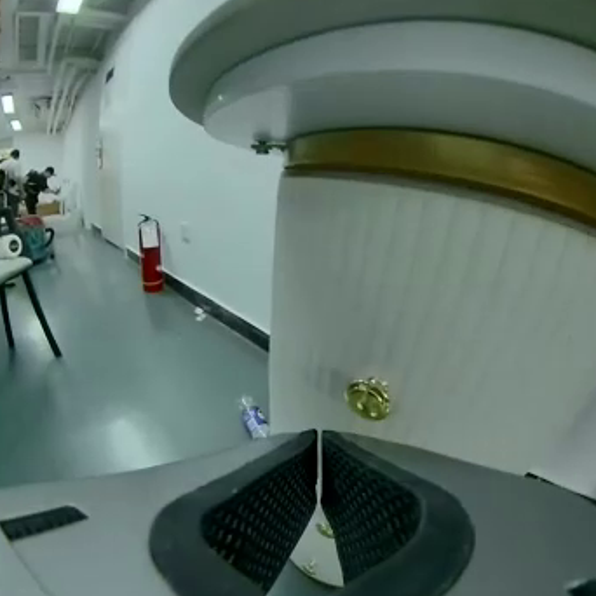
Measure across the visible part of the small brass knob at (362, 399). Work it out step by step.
Real size ≈ 2.4 cm
Edges: (345, 399), (389, 399)
Size in the image = 389 - 345 = 44 px
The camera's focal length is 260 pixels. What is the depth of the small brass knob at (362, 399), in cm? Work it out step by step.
Depth = focal length * real size / size in the image = 260 * 2.4 / 44 = 14.2 cm
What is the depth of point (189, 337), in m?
1.19
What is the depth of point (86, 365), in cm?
89.4
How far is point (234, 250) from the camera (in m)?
1.10
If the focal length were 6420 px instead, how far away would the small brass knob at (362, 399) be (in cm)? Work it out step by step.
Depth = focal length * real size / size in the image = 6420 * 2.4 / 44 = 350.2 cm
